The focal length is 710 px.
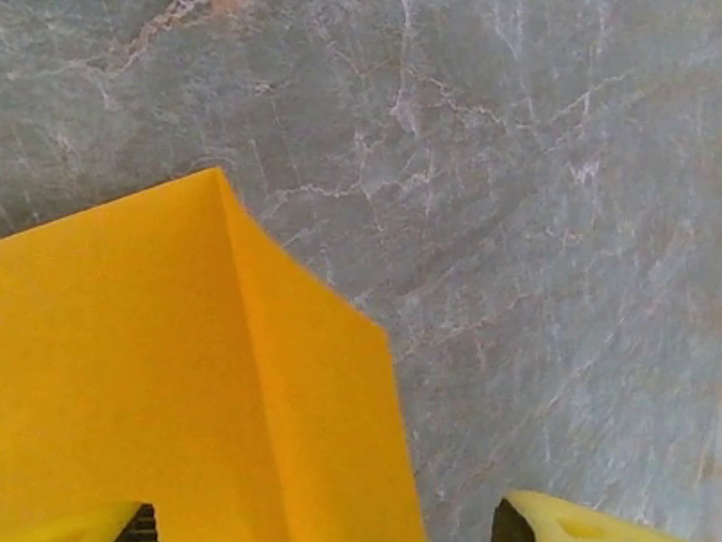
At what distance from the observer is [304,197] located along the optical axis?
16.5cm

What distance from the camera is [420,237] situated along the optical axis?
208 mm

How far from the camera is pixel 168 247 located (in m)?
0.132

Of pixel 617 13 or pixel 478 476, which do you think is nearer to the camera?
pixel 478 476

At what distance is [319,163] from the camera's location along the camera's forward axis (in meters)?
0.168

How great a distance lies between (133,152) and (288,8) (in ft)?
0.174

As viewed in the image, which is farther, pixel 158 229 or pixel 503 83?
pixel 503 83

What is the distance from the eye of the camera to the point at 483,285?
0.243m

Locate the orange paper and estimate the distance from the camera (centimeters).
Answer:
[16,394], 10.9 centimeters

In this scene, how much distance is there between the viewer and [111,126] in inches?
4.83

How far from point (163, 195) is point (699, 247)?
17.39 inches

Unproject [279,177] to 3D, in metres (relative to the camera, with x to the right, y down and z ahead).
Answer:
(-0.018, -0.021, 0.158)

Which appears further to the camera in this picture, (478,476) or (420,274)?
(478,476)

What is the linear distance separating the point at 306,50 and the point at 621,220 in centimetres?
23.6

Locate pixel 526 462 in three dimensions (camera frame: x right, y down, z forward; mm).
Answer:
(67, 78, 290)

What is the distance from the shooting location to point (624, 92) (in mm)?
335

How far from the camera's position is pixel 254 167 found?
151 mm

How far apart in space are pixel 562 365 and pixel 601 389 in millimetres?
59
